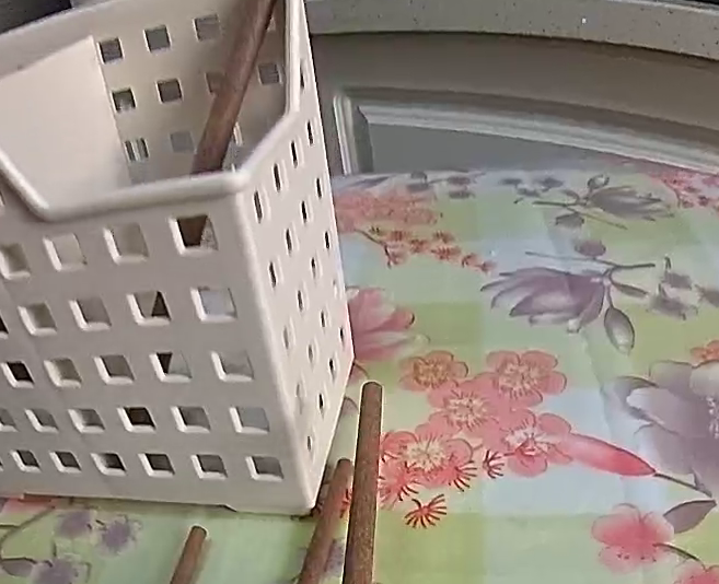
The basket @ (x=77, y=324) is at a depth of 162 mm.
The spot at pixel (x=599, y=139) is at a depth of 586 mm.
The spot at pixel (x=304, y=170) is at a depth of 185 mm.
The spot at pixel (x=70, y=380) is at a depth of 175 mm.
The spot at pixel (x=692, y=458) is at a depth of 195 mm.
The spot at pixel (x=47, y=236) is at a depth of 149 mm.
